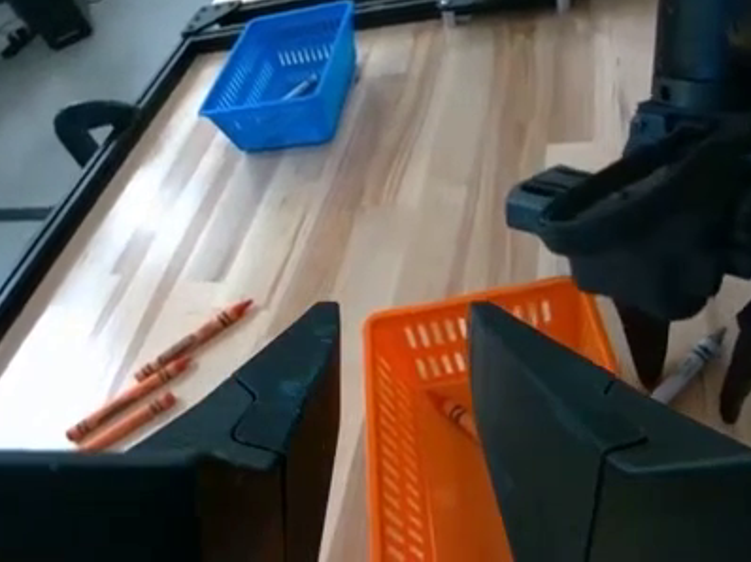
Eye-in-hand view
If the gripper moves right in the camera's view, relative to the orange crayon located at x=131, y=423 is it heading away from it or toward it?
away from it

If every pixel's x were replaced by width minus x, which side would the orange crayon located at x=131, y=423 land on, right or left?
right

